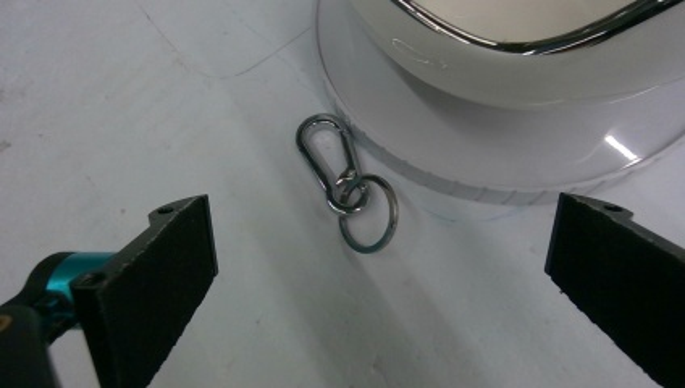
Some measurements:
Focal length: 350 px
Q1. how far point (542, 348) from point (655, 219)
(in millimetres) Reply in plain English.
A1. ~63 mm

Q2. I need the depth offset of point (113, 157) relative to point (655, 219), please. (in millimetres) Reply in plain English.
A2. Close to 43 mm.

Q3. camera to point (170, 139) distance pls
(in millimetres) Reply in plain English.
A3. Somewhere near 167 mm.

Q4. Is it point (619, 231) or point (320, 152) that's closer to the camera? Reply in plain English.
A4. Point (619, 231), I think.

Q5. I'd like the distance from the camera to point (542, 348). (in millimetres) Reply in plain English.
A5. The depth is 120 mm.

Q6. Tell me how far into the scene point (619, 162) sits, measured from the camera. (in millimetres) Reply in plain English.
A6. 121 mm or so.

Q7. How far would I have to move to get from point (113, 157) to point (619, 162) in a straight line in millimetres? Reply in plain English.
A7. About 213 mm apart.

